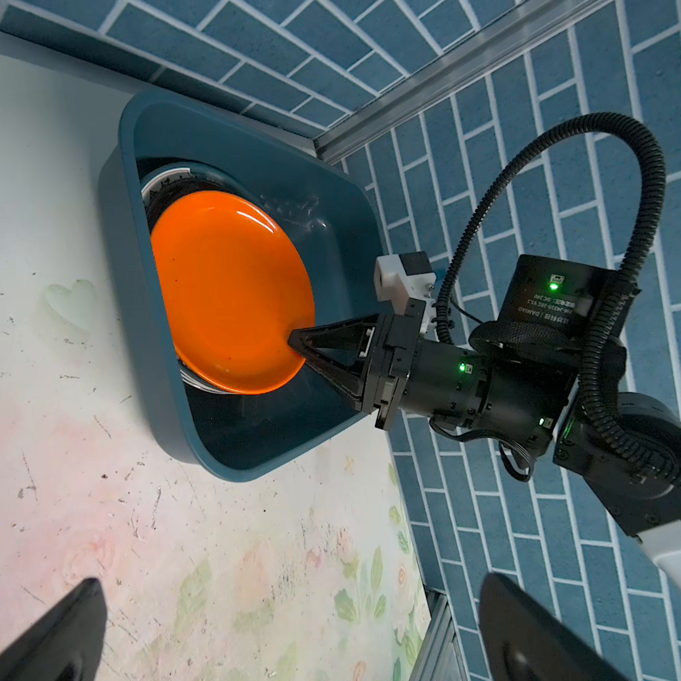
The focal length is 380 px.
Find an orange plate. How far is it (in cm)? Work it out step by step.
Location: (231, 270)
Edge pixels: (213, 191), (260, 393)
Apparent span = √((260 − 213)² + (393 − 191)²) = 207 px
Real span ≈ 15.3 cm
Distance = focal length × real span / apparent span = 380 × 15.3 / 207 = 28.1 cm
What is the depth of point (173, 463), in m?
0.30
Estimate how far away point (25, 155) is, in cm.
24.4
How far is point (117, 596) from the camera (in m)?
0.25
